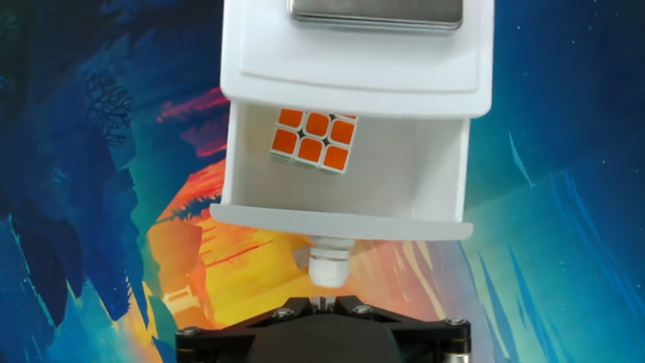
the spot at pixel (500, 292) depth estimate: 489 millimeters
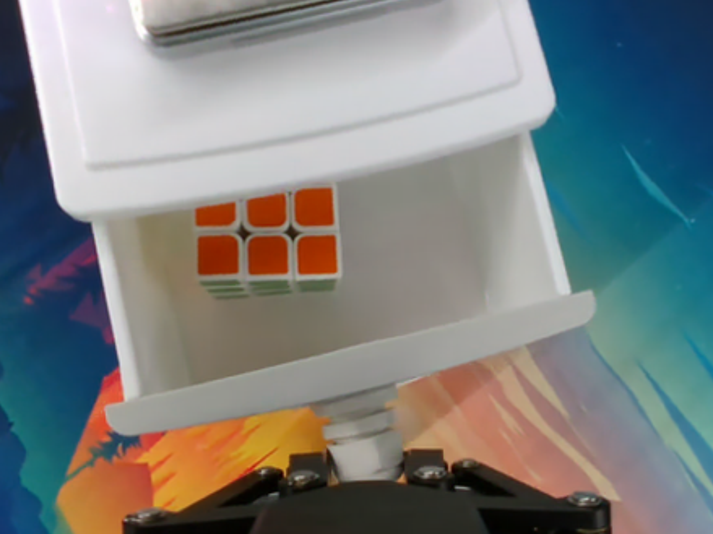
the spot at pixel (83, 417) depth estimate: 415 millimeters
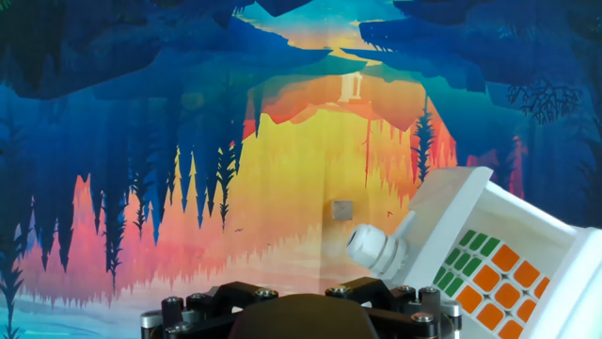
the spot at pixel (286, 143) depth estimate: 446 millimeters
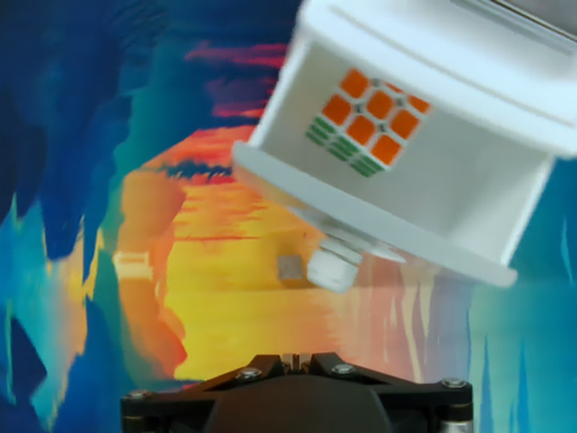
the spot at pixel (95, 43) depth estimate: 458 millimeters
